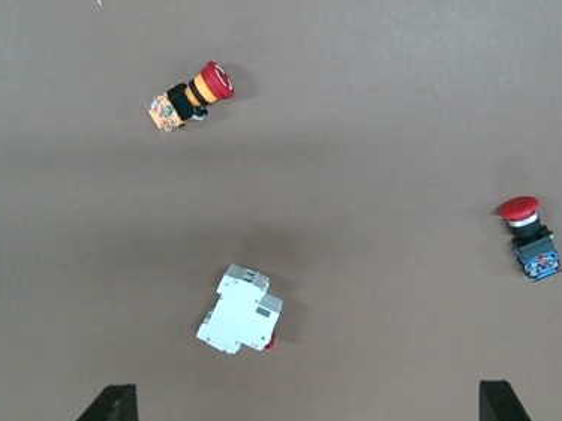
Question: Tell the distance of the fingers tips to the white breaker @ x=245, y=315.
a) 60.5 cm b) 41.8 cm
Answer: b

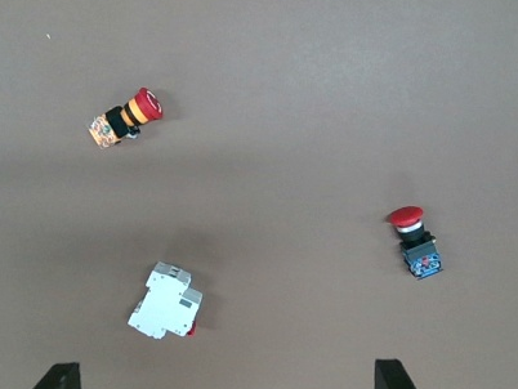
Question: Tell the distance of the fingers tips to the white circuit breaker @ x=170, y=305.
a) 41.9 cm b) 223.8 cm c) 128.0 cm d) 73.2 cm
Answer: a

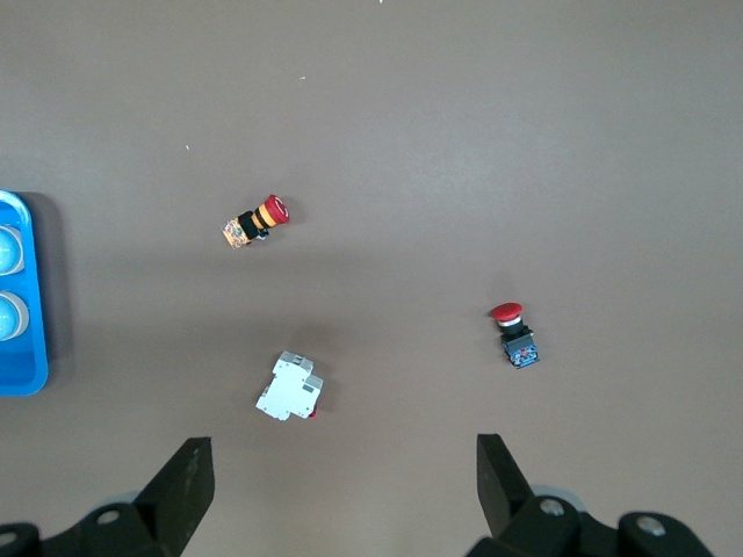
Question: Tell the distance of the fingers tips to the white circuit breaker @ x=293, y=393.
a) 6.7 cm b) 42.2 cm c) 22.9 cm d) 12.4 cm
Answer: b

